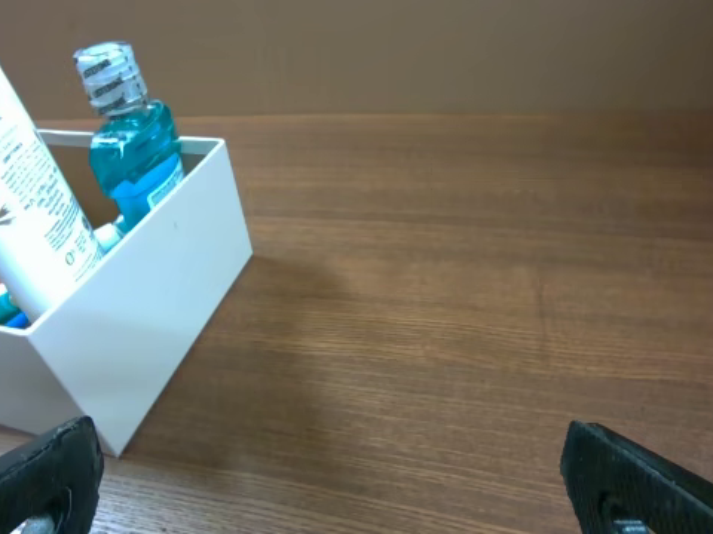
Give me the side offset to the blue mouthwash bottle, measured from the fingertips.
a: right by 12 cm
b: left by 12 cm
b
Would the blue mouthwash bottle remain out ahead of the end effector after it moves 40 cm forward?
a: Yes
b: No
b
